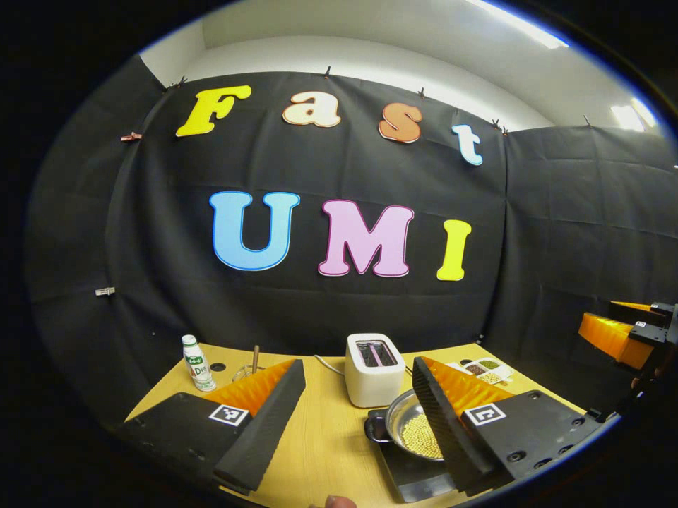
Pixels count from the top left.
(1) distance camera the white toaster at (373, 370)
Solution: 16.8 in
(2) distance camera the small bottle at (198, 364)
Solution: 16.8 in
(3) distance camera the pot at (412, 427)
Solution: 12.4 in
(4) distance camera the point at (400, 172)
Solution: 34.0 in
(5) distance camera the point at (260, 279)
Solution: 31.4 in
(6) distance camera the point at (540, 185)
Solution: 30.7 in
